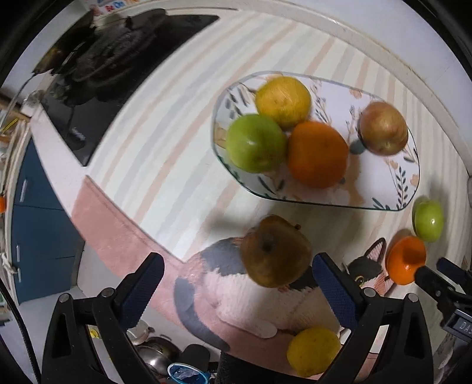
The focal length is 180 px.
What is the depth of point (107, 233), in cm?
20.5
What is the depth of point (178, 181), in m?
0.20
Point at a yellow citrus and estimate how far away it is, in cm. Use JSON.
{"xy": [283, 100], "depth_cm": 14.4}
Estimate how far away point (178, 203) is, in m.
0.20
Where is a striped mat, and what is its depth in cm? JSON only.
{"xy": [177, 148], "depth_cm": 20.7}
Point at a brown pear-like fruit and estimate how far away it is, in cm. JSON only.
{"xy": [276, 251], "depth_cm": 12.6}
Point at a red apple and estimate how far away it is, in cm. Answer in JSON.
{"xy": [383, 128], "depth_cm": 13.1}
